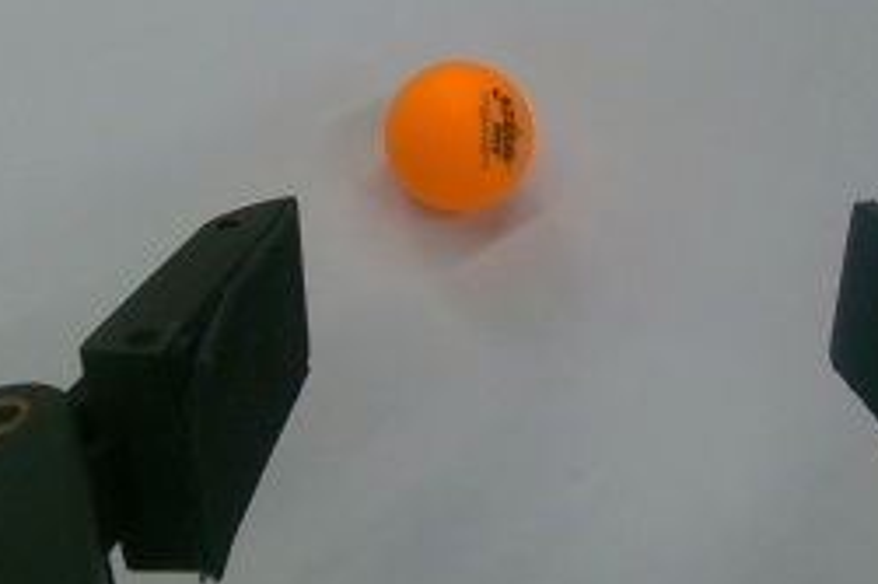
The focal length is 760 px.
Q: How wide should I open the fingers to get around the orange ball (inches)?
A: About 1.5 in
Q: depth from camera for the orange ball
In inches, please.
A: About 7.5 in
